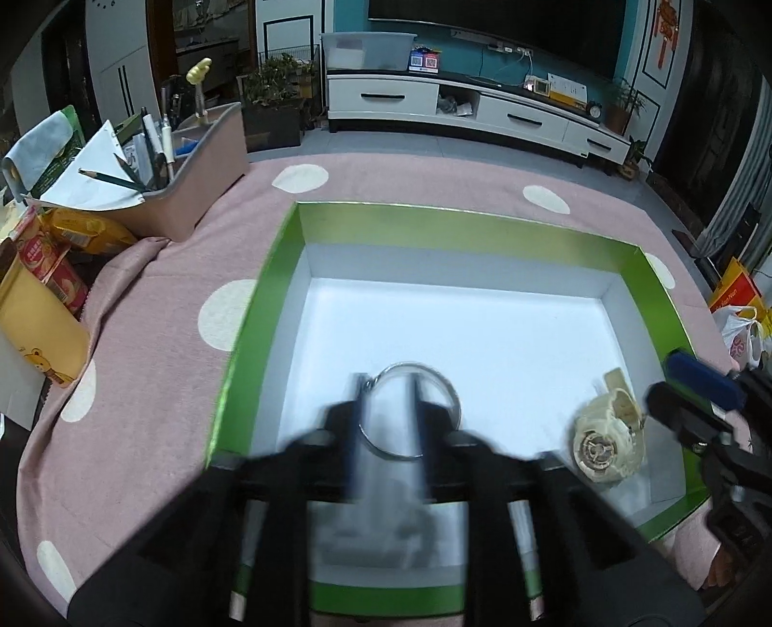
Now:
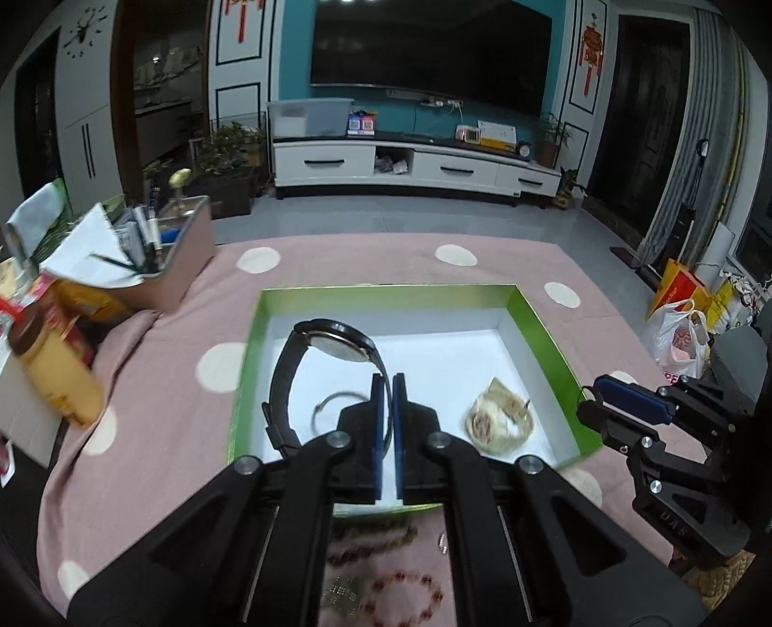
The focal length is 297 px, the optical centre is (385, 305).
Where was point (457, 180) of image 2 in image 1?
[523, 130]
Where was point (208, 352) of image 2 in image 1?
[217, 291]
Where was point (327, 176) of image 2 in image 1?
[385, 112]
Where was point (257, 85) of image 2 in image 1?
[309, 18]
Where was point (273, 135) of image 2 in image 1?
[327, 66]
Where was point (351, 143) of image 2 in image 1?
[413, 79]
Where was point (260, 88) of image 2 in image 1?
[313, 21]
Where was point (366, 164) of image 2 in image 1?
[428, 102]
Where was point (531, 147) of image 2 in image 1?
[602, 109]
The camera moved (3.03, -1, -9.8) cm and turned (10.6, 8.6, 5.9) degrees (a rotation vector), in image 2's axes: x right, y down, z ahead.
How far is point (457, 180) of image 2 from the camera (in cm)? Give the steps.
Match in image 1: (523, 130)
Lens distortion: too large to triangulate
Estimated depth ≈ 178.9 cm
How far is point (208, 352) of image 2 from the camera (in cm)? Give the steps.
Match in image 1: (217, 291)
Lens distortion: too large to triangulate
Estimated depth ≈ 29.5 cm
